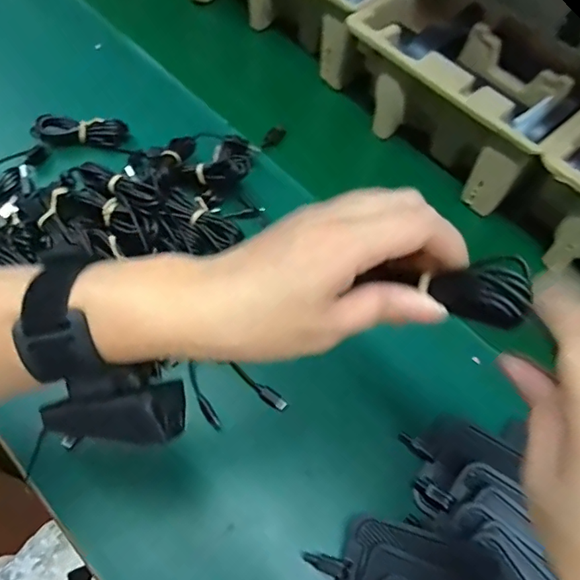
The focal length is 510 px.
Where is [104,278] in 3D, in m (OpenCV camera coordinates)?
(-0.084, -0.005, 0.228)

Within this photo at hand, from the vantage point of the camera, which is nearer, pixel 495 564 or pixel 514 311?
pixel 514 311

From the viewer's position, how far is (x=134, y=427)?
24.1 centimetres

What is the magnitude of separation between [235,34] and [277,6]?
0.223 ft

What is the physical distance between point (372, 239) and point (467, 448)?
0.25 m

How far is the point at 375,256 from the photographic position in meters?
0.21

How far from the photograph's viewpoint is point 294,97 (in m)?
0.74

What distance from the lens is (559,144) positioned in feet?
1.43

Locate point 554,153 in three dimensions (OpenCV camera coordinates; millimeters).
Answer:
(217, -112, 430)

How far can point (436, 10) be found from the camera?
0.54 meters

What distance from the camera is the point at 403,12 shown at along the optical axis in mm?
526

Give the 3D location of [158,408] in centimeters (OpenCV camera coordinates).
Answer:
(-6.2, 5.6, 23.8)

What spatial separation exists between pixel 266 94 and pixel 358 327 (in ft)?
1.94

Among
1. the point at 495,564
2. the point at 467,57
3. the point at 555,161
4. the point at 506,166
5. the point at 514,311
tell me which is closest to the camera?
the point at 514,311

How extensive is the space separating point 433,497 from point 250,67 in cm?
58.9

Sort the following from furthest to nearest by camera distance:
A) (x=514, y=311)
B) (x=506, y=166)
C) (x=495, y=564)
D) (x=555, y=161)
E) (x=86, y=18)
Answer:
1. (x=86, y=18)
2. (x=506, y=166)
3. (x=555, y=161)
4. (x=495, y=564)
5. (x=514, y=311)

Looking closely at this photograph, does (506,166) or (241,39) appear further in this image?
(241,39)

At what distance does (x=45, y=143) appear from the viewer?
509 mm

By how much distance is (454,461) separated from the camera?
0.39m

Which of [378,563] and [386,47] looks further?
[386,47]

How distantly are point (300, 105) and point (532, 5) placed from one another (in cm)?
30.8

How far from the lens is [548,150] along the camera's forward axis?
429 millimetres

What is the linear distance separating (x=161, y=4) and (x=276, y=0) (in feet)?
0.65
